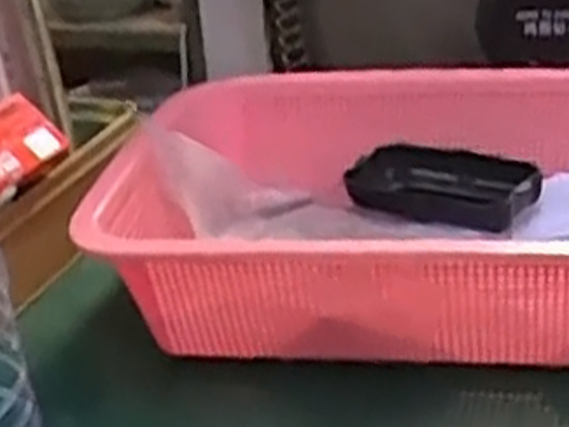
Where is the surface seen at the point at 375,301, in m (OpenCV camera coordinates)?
(0.040, 0.039, 0.495)

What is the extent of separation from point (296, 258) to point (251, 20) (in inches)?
9.32

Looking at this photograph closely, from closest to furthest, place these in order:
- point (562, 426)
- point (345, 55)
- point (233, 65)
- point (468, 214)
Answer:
1. point (562, 426)
2. point (468, 214)
3. point (233, 65)
4. point (345, 55)

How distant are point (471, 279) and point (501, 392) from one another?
0.071 meters

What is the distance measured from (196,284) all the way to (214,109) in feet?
0.541

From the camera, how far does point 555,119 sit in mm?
639

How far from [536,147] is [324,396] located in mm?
221

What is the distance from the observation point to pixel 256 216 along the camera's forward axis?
2.061ft

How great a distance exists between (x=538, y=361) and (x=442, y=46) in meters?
0.301

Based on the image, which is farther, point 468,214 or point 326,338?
point 468,214

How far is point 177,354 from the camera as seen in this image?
54.5 centimetres

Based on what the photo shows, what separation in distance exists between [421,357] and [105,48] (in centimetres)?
130.3

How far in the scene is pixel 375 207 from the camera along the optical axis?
2.060ft

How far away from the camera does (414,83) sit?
646 millimetres

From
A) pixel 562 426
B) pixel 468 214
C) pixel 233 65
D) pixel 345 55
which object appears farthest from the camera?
pixel 345 55

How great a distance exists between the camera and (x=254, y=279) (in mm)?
496

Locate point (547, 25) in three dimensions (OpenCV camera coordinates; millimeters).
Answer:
(170, -122, 716)

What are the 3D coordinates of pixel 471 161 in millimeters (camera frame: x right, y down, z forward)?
(104, -29, 618)

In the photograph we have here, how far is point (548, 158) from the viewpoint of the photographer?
656 mm

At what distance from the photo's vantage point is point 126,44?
1719 millimetres

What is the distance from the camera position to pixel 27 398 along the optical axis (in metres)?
0.467

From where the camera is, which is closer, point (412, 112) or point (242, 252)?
point (242, 252)

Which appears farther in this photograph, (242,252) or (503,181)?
(503,181)
